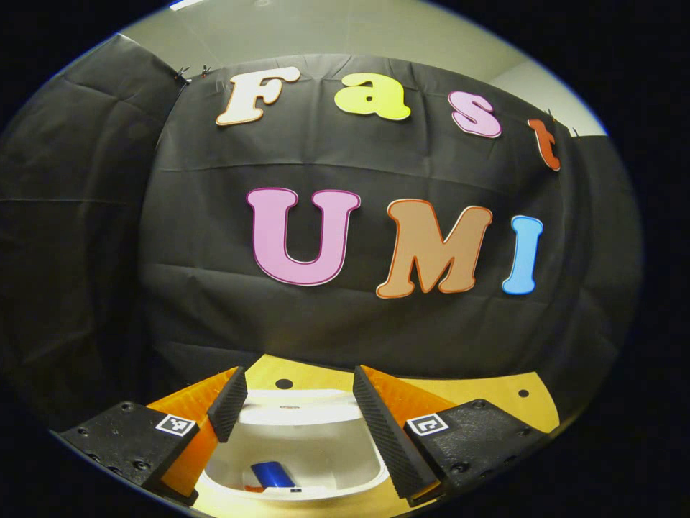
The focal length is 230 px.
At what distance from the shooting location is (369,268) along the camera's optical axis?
612 millimetres

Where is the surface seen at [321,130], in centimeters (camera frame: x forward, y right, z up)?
(54.7, -4.8, 41.2)

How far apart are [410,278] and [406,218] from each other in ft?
0.604

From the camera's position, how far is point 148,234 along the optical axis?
55.7 centimetres

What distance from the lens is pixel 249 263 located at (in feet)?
2.049

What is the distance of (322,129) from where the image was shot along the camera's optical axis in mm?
546

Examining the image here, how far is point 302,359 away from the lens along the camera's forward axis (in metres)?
0.700

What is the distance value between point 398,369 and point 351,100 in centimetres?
99.5

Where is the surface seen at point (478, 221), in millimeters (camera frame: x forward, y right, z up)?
(560, 385, 119)

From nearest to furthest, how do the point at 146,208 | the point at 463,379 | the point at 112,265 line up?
1. the point at 112,265
2. the point at 146,208
3. the point at 463,379

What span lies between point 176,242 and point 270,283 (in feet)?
1.186

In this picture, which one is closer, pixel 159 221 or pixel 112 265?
pixel 112 265

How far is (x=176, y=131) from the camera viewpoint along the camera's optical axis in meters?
0.516

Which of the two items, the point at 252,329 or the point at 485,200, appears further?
the point at 252,329

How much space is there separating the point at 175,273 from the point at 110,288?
24.8cm

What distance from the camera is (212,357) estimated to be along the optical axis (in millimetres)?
693

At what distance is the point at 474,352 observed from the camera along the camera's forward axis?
659 mm
